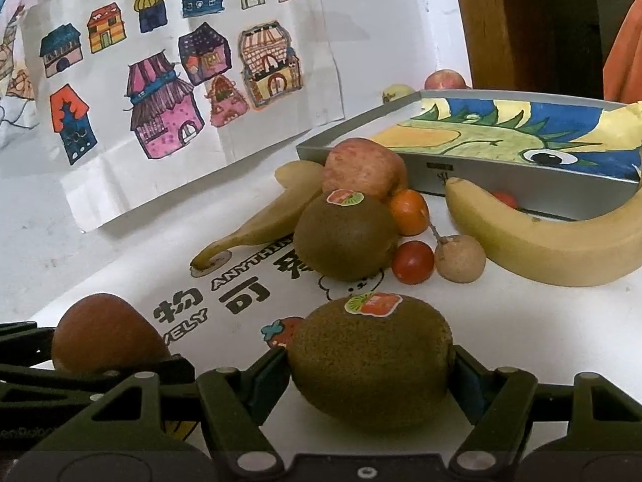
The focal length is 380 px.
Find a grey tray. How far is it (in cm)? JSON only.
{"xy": [558, 192], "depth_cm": 22.1}
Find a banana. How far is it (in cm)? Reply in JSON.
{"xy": [592, 251], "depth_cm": 16.7}
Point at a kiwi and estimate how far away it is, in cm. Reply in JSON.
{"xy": [375, 373], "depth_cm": 11.0}
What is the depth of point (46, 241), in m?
0.286
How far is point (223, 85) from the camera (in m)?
0.363
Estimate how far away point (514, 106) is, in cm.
43.9
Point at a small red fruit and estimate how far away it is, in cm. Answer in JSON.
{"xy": [414, 258], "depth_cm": 21.4}
